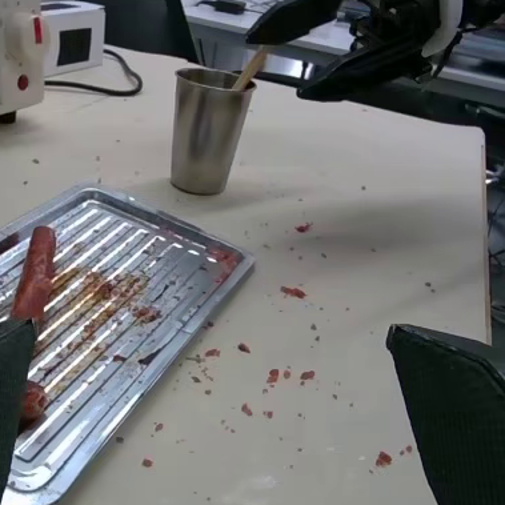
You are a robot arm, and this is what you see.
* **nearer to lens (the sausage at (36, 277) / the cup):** The sausage.
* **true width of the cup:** 2 in.
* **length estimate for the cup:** 4 in.
